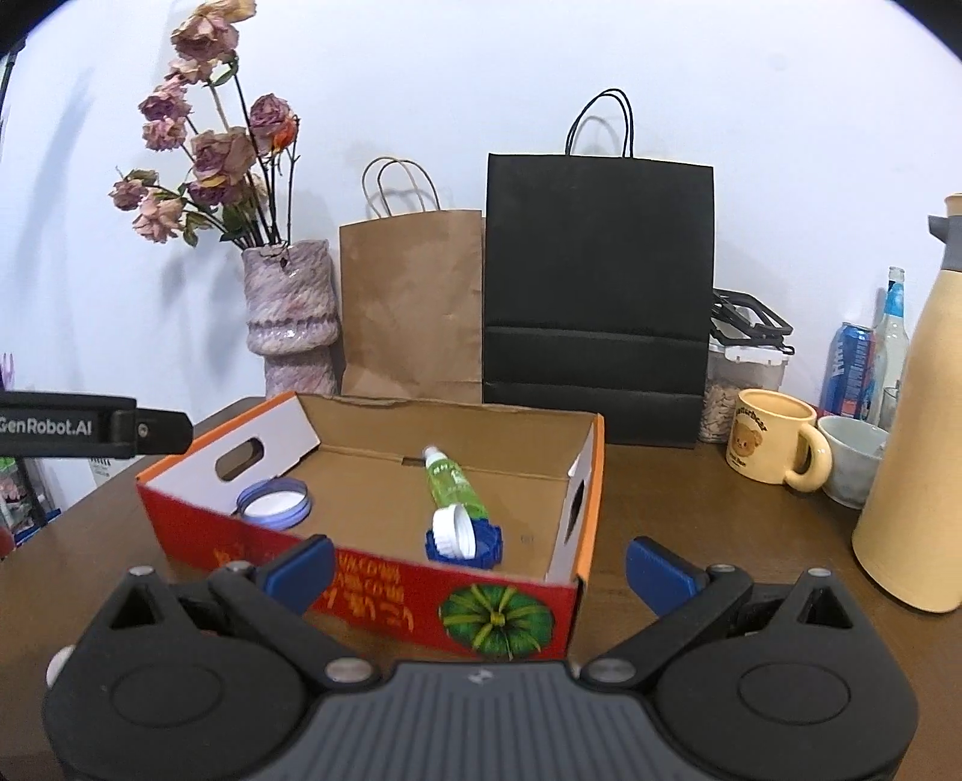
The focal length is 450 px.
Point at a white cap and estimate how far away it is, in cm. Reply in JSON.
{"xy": [452, 527], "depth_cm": 28.9}
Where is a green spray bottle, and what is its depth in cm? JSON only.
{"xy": [449, 483], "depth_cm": 35.8}
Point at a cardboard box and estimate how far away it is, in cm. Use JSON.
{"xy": [533, 465], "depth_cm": 42.2}
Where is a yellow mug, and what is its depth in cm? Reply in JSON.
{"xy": [773, 437], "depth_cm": 38.4}
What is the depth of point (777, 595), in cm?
7.7
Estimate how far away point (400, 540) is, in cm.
33.9
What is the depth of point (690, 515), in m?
0.36
